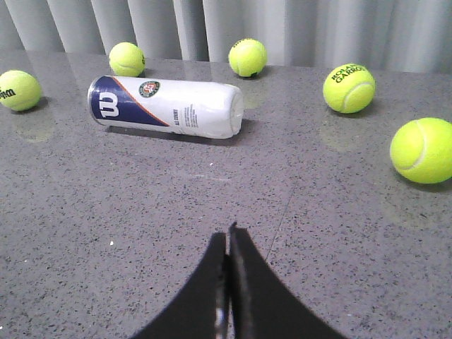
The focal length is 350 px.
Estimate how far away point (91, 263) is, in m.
0.306
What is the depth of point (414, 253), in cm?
27.9
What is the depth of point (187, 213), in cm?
34.5
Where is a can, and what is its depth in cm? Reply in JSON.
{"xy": [201, 109], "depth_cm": 40.9}
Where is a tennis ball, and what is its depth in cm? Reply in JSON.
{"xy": [421, 144], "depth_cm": 32.0}
